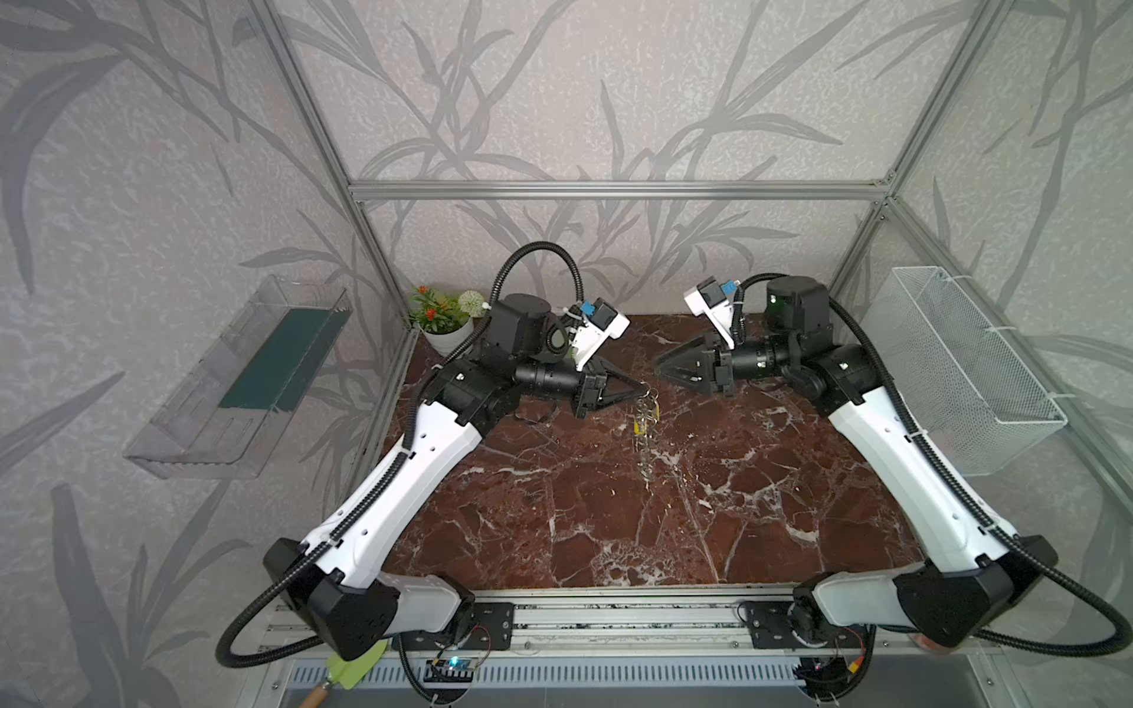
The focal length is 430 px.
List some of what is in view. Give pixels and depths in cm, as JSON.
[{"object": "white wire mesh basket", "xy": [980, 403], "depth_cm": 62.2}, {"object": "aluminium base rail", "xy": [648, 634], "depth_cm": 74.4}, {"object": "small circuit board", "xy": [458, 669], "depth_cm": 72.7}]
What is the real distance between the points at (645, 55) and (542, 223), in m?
0.411
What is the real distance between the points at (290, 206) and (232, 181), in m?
0.129
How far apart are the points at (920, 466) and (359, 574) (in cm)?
54.5
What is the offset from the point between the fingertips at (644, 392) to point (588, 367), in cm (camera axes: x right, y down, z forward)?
-7.6, -3.6, -5.7
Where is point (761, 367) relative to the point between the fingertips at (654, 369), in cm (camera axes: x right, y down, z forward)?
13.2, -0.5, -4.5
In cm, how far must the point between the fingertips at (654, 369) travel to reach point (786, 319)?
18.1
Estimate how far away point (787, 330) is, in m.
0.534
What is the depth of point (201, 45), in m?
0.628
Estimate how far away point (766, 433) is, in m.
0.997
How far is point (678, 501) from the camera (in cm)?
89.5
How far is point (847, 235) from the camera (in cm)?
107.7
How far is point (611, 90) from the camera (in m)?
0.829
